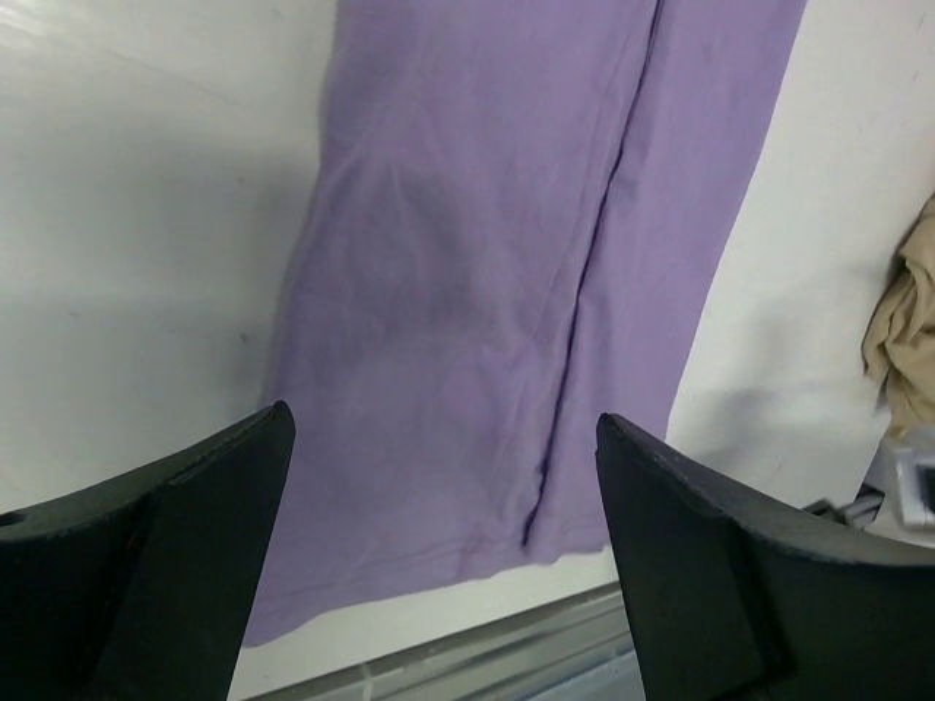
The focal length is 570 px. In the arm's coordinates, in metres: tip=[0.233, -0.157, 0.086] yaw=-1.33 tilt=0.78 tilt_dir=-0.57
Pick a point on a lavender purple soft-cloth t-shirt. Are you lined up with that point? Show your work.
Lavender purple soft-cloth t-shirt: at (536, 161)
Going straight down, the gripper lands at: (328, 340)
Gap right in the image ≈ 0.090 m
Gap up in the image ≈ 0.060 m
Image right, in the arm's axes = (cos(yaw), sin(yaw)) = (cos(-1.33), sin(-1.33)) = (0.238, -0.971)
Image up, in the arm's axes = (-sin(yaw), cos(yaw)) = (0.971, 0.238)
Move = gap right × image right + gap up × image up = 0.090 × (0.238, -0.971) + 0.060 × (0.971, 0.238) = (0.080, -0.073) m
New position = tip + move = (0.233, -0.157) + (0.080, -0.073) = (0.313, -0.230) m
Distance to move = √(0.080² + (-0.073)²) = 0.108 m
Lined up (within 0.02 m)? 0.108 ≥ 0.02, so no
